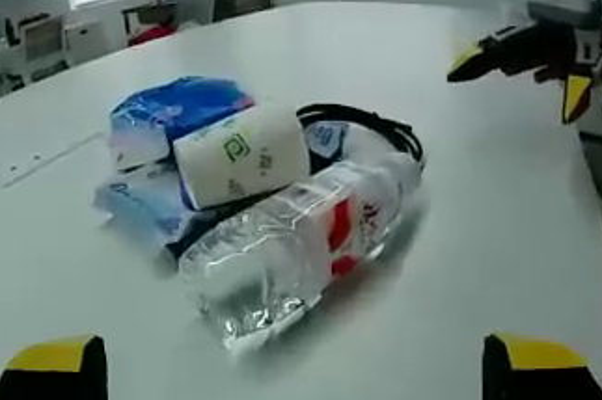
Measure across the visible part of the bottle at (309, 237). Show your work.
Physical span ≈ 5.7 cm
Edges: (279, 193), (336, 278)
Span in pixels = sqrt((336 - 279)^2 + (278 - 193)^2) = 102 px
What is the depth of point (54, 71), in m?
2.677
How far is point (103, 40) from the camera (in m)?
3.120
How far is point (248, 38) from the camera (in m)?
1.027
